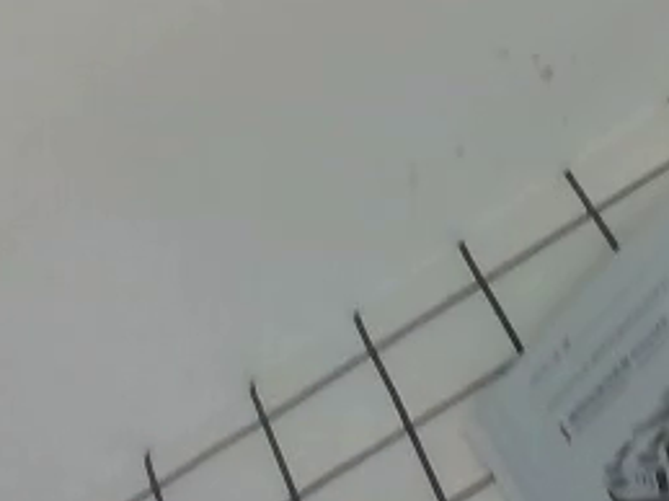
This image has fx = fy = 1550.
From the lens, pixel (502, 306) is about 59.1 centimeters away.
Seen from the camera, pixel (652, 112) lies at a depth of 59.7 centimeters.
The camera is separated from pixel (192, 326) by 58.8 centimeters.
